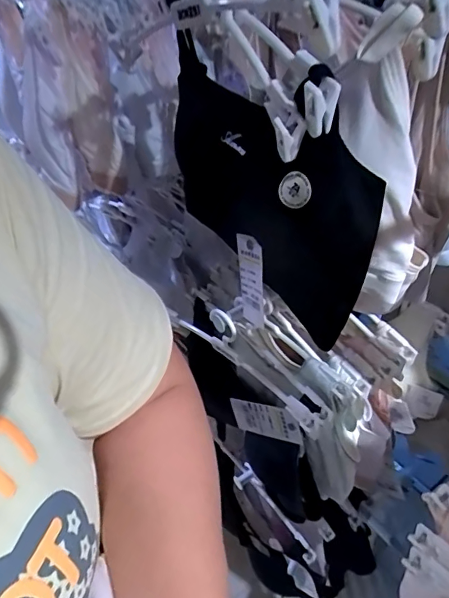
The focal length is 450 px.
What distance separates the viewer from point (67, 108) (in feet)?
1.831

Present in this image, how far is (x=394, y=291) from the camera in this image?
1.198 ft

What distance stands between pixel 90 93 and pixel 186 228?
10.27 inches

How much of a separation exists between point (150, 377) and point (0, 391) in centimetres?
12.2

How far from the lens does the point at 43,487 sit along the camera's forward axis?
0.175m

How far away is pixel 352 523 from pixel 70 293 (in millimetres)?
615

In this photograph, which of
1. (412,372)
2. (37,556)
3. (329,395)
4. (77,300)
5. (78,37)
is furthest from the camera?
(412,372)

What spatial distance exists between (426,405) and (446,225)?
322 mm

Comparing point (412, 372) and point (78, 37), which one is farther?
point (412, 372)

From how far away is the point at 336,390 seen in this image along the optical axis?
0.458 metres

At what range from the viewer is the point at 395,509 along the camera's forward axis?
1.226 meters

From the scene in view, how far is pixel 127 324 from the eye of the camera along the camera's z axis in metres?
0.275

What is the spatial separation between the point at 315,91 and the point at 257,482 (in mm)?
613

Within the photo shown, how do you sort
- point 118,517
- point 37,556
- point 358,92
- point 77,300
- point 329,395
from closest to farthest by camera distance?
point 37,556, point 77,300, point 118,517, point 358,92, point 329,395

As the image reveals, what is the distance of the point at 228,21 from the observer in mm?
315

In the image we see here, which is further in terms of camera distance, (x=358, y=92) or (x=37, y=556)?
(x=358, y=92)

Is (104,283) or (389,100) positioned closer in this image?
(104,283)

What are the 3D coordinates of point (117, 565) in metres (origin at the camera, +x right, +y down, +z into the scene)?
(-0.059, 0.149, 0.251)

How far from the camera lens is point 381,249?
1.150 ft

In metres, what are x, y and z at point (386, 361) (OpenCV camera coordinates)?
(0.181, 0.070, 0.504)

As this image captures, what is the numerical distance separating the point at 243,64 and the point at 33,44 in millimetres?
283

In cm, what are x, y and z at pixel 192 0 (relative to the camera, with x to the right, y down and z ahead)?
(-2.1, -20.2, 30.5)

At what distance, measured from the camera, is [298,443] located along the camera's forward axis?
498 millimetres
